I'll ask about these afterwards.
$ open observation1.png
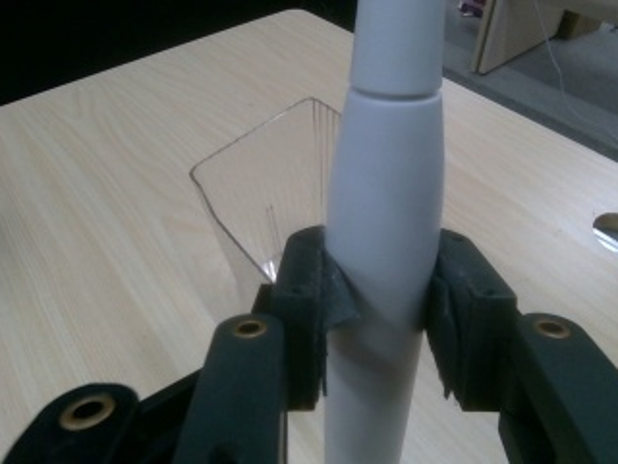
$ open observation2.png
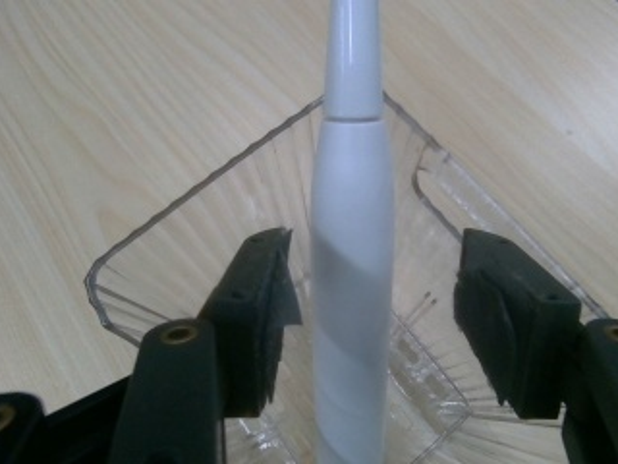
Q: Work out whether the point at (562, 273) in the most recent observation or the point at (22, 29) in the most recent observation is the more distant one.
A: the point at (22, 29) in the most recent observation
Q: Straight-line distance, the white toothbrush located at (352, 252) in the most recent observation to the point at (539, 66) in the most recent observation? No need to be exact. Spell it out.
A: nine inches
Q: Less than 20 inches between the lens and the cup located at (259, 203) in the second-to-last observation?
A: yes
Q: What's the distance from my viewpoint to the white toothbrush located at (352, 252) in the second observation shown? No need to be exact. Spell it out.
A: four inches
